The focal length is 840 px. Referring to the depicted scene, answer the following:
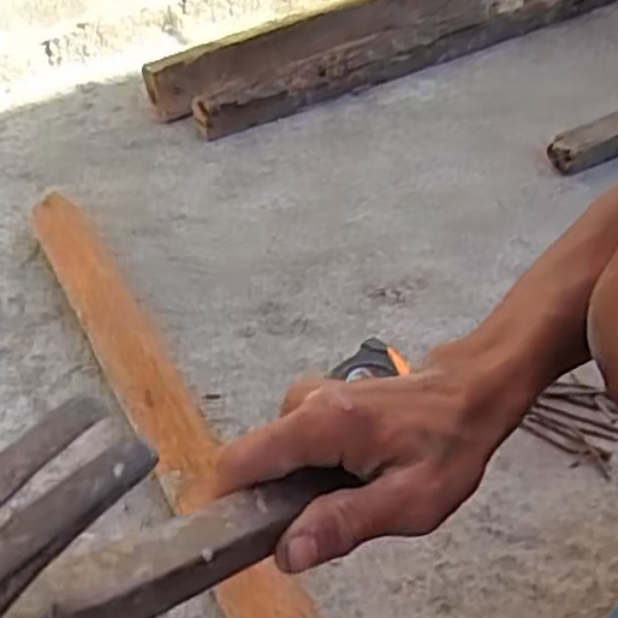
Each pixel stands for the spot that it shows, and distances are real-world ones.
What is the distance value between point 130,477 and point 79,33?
109.1 cm

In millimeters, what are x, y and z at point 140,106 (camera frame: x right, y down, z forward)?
(-224, -269, 1101)

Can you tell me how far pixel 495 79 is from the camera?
1.15m

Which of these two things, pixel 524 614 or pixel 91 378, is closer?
pixel 524 614

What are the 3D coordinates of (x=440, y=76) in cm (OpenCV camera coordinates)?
(18.0, -31.8, 114.5)

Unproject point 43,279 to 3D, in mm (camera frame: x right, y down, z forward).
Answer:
(-278, -31, 869)

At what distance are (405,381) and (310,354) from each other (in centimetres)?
43.2

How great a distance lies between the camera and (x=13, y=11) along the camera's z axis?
1.11 metres

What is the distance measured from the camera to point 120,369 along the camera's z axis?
717 mm

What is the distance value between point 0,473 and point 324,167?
844 mm

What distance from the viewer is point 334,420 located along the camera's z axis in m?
0.32

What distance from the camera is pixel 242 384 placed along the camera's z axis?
763mm

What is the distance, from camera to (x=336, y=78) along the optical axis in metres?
1.09

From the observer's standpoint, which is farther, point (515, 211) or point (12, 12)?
point (12, 12)

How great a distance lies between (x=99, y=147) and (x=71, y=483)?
0.91 meters

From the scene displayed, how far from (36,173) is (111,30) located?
0.29 m

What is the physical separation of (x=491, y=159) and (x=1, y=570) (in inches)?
35.38

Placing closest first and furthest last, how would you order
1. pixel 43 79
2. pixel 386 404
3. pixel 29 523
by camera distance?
pixel 29 523 < pixel 386 404 < pixel 43 79

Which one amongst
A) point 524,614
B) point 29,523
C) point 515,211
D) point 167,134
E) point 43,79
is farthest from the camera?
point 43,79

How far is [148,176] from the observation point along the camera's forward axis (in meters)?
0.99

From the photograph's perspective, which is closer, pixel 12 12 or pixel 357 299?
pixel 357 299

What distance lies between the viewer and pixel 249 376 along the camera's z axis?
770 mm

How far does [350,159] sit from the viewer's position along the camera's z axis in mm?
1013
